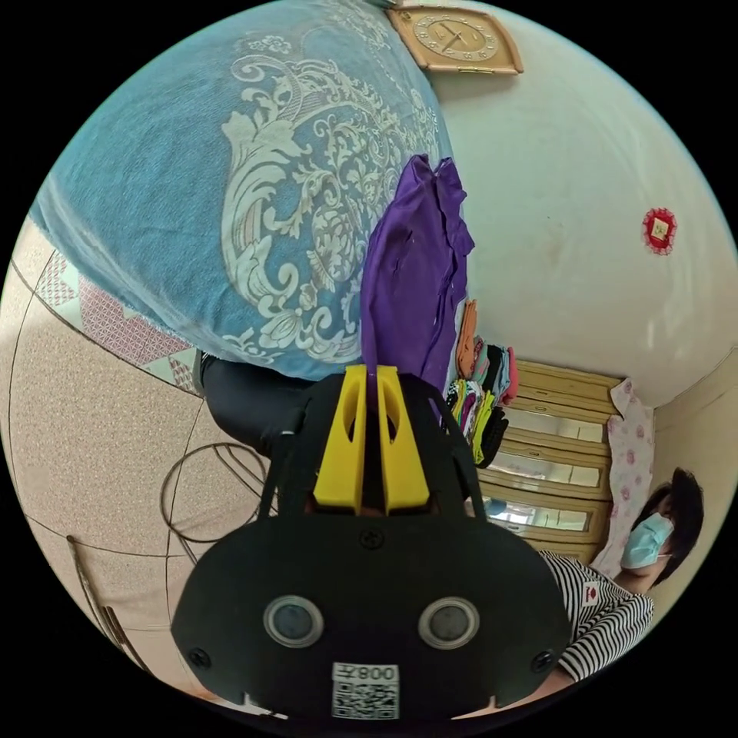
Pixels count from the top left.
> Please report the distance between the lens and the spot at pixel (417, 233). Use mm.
449 mm
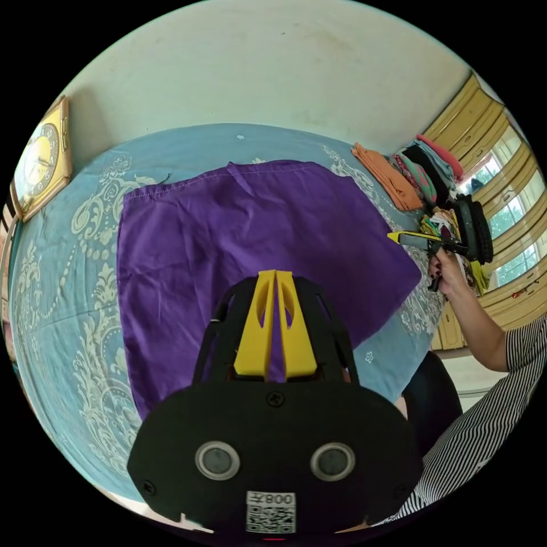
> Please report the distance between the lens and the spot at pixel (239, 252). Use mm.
338 mm
